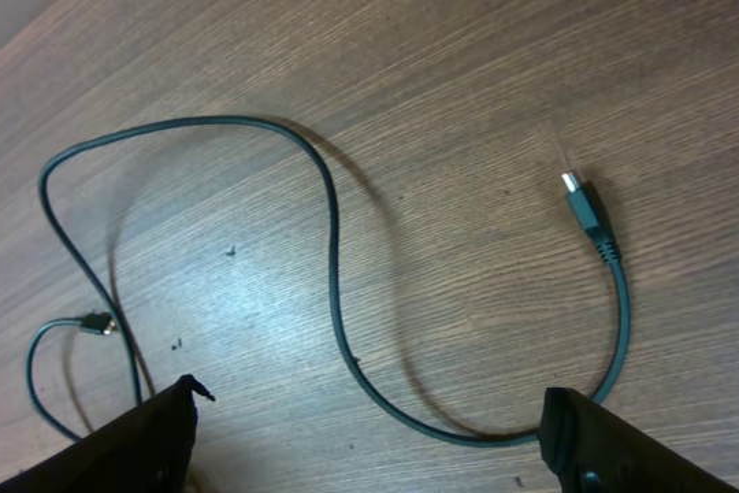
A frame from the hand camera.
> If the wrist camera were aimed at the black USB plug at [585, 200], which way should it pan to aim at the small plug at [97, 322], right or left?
Left.
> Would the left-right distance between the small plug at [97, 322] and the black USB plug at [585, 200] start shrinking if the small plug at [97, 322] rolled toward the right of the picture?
Yes.
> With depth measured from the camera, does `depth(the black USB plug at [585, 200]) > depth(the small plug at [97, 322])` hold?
No.
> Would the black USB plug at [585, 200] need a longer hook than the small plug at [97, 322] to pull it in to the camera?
No.
